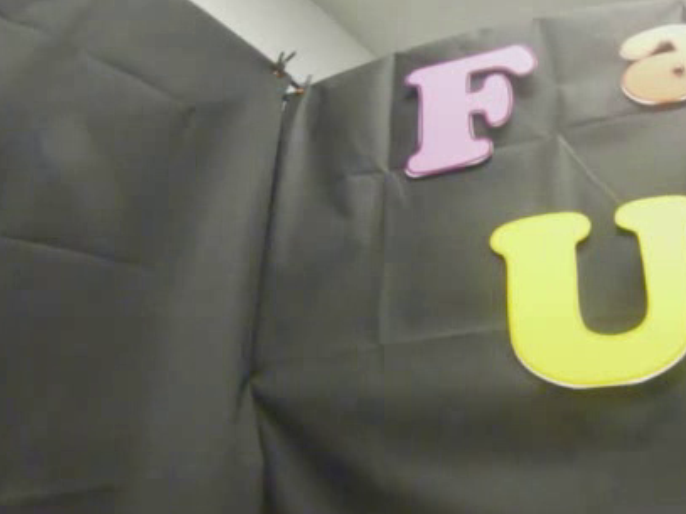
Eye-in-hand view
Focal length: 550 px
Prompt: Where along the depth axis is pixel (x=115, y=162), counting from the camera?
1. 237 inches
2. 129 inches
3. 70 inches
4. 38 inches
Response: 4

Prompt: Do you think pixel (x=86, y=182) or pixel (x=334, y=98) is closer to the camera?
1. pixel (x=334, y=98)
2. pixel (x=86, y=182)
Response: 2

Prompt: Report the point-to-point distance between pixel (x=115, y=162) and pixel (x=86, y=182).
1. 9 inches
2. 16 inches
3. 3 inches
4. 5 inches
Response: 3

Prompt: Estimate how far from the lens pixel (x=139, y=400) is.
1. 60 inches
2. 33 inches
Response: 2

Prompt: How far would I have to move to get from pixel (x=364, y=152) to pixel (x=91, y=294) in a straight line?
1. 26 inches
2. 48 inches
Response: 1

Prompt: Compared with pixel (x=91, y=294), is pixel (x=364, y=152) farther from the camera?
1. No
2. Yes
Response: 2

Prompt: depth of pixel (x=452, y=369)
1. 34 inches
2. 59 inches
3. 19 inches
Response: 1

